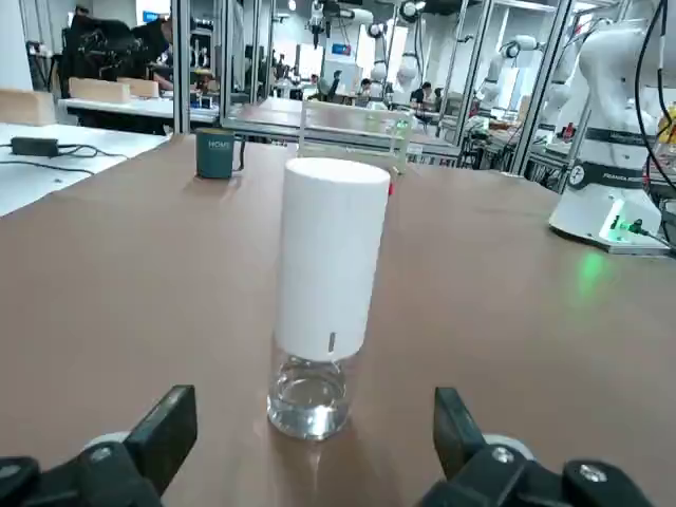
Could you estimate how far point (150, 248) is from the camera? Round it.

54 cm

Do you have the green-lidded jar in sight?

No

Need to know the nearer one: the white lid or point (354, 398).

The white lid

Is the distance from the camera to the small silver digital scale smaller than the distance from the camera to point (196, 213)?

I can't tell, because I don't see any small silver digital scale.

